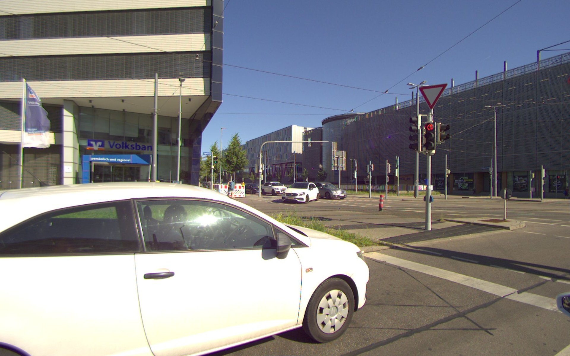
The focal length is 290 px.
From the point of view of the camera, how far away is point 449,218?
10.9 m

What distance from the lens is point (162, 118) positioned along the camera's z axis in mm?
32724

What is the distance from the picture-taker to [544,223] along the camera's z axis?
10.4 metres

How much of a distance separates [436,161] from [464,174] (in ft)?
22.7

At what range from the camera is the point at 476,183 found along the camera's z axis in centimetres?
6224

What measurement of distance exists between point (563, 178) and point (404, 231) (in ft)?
196

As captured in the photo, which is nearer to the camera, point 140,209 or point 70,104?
point 140,209

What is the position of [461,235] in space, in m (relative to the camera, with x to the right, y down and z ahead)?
(4.71, 1.44, 7.88)

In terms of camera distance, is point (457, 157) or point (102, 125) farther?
point (457, 157)

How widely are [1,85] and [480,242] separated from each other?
123 ft

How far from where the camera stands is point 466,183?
63.8 meters

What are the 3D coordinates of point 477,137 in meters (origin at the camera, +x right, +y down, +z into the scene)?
(40.06, -8.61, 61.58)

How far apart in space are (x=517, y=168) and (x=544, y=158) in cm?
459

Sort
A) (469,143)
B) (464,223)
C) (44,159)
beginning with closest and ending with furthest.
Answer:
(464,223) → (44,159) → (469,143)

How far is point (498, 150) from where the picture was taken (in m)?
57.7

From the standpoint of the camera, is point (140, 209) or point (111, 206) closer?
point (111, 206)

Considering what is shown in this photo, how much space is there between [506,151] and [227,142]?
5395 cm

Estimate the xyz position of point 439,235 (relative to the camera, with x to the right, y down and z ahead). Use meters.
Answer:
(4.11, 1.43, 7.90)

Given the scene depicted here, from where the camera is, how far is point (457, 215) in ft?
40.9

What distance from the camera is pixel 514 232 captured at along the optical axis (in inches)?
333

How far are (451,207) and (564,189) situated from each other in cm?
4114

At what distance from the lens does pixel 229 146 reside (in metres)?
35.8

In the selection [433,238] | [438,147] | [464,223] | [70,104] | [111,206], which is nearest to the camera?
[111,206]
